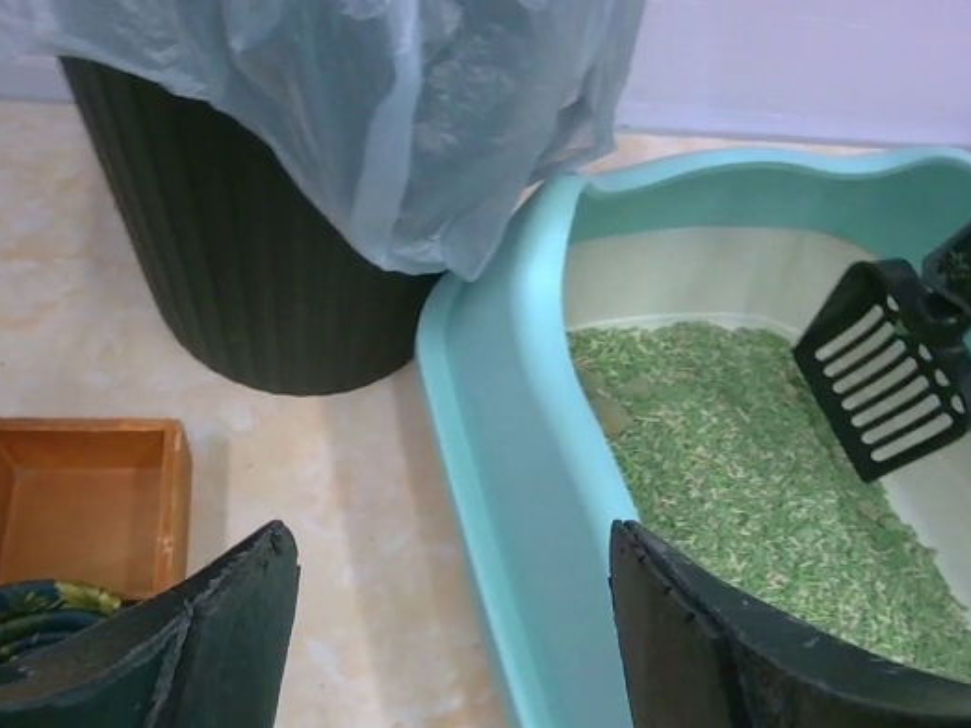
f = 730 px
In the left-right direction, how far is the black slotted scoop from the fingers?
a) left by 0.227 metres b) right by 0.227 metres
Answer: b) right by 0.227 metres
how far ahead of the gripper tips is the black slotted scoop along its axis
a) 0.180 metres b) 0.125 metres
Answer: a) 0.180 metres
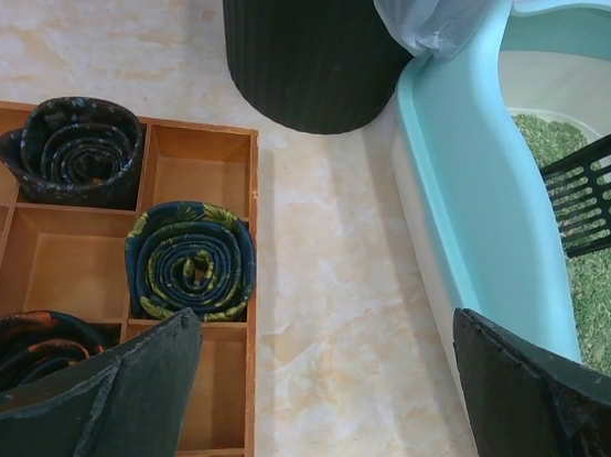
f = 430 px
In the left-right direction, how far is the leaf-print cloth at (190, 250) from the fingers?
a) right by 0.104 metres b) left by 0.104 metres
Answer: b) left by 0.104 metres
how far ahead of the gripper tips is the tray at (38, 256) along its axis
a) 0.092 metres b) 0.204 metres c) 0.062 metres d) 0.137 metres
Answer: d) 0.137 metres
